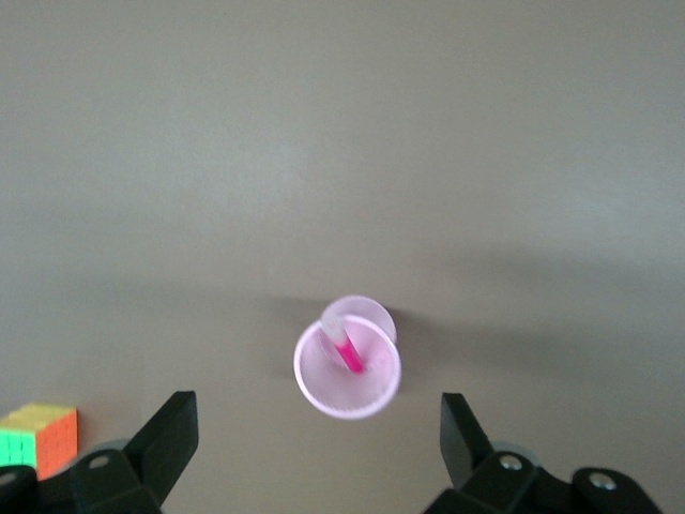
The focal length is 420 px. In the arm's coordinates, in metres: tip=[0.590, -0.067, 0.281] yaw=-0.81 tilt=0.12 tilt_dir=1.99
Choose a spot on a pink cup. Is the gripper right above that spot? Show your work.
Pink cup: at (326, 394)
Spot straight below the gripper: (364, 313)
Offset right in the picture: about -0.033 m
Offset up in the picture: about -0.069 m
Picture right, in the arm's axes = (cos(yaw), sin(yaw)) = (cos(-0.81), sin(-0.81)) = (0.689, -0.724)
Picture up, in the arm's axes = (-sin(yaw), cos(yaw)) = (0.724, 0.689)
Move = offset right * picture right + offset up * picture up = -0.033 * (0.689, -0.724) + (-0.069) * (0.724, 0.689) = (-0.073, -0.024) m
Goal = tip + move = (0.590, -0.067) + (-0.073, -0.024) = (0.517, -0.091) m
Length of the move = sqrt((-0.073)^2 + (-0.024)^2) = 0.077 m
Lined up (within 0.02 m)? 0.077 >= 0.02, so no
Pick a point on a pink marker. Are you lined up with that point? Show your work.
Pink marker: at (349, 352)
Spot straight below the gripper: (364, 313)
Offset right in the picture: about -0.013 m
Offset up in the picture: about -0.034 m
Picture right, in the arm's axes = (cos(yaw), sin(yaw)) = (cos(-0.81), sin(-0.81)) = (0.689, -0.724)
Picture up, in the arm's axes = (-sin(yaw), cos(yaw)) = (0.724, 0.689)
Move = offset right * picture right + offset up * picture up = -0.013 * (0.689, -0.724) + (-0.034) * (0.724, 0.689) = (-0.034, -0.014) m
Goal = tip + move = (0.590, -0.067) + (-0.034, -0.014) = (0.556, -0.081) m
Length of the move = sqrt((-0.034)^2 + (-0.014)^2) = 0.037 m
Lined up (within 0.02 m)? 0.037 >= 0.02, so no
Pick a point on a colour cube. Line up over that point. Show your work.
Colour cube: at (41, 437)
Spot straight below the gripper: (364, 313)
Offset right in the picture: about -0.356 m
Offset up in the picture: about -0.136 m
Picture right, in the arm's axes = (cos(yaw), sin(yaw)) = (cos(-0.81), sin(-0.81)) = (0.689, -0.724)
Picture up, in the arm's axes = (-sin(yaw), cos(yaw)) = (0.724, 0.689)
Move = offset right * picture right + offset up * picture up = -0.356 * (0.689, -0.724) + (-0.136) * (0.724, 0.689) = (-0.344, 0.164) m
Goal = tip + move = (0.590, -0.067) + (-0.344, 0.164) = (0.246, 0.097) m
Length of the move = sqrt((-0.344)^2 + 0.164^2) = 0.381 m
Already lined up (within 0.02 m)? 0.381 >= 0.02, so no
